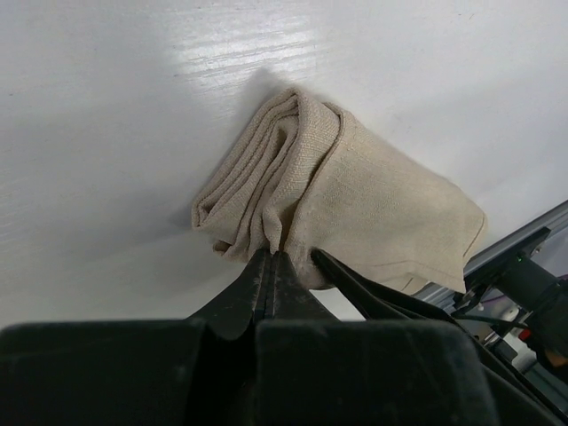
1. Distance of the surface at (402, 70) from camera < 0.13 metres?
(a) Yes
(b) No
b
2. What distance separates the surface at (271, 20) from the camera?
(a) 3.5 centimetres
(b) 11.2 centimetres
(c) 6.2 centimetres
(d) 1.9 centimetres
b
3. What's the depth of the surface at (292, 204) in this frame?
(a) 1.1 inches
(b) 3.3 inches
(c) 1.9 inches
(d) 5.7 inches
d
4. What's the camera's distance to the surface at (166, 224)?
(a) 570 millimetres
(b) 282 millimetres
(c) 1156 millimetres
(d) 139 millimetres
d
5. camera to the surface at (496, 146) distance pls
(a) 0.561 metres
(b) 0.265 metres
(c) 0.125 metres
b
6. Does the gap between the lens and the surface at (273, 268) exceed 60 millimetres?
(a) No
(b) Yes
b
